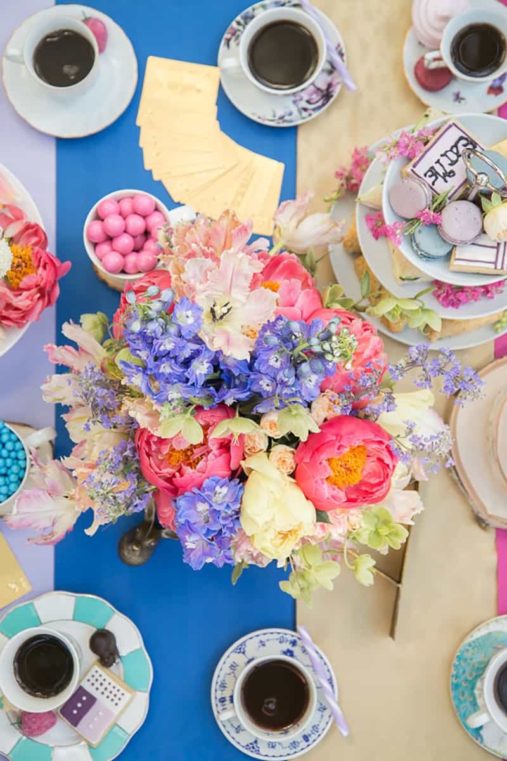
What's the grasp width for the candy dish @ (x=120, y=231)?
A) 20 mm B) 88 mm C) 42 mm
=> B) 88 mm
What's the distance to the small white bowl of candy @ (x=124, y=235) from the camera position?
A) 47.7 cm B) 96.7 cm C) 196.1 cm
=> B) 96.7 cm
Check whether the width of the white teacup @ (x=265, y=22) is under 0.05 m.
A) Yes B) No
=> B) No
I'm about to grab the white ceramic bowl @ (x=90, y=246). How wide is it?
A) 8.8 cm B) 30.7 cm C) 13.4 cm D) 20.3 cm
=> A) 8.8 cm
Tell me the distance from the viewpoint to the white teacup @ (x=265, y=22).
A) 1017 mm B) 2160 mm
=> A) 1017 mm
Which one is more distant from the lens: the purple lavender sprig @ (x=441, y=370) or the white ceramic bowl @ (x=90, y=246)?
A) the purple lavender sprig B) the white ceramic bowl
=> B) the white ceramic bowl
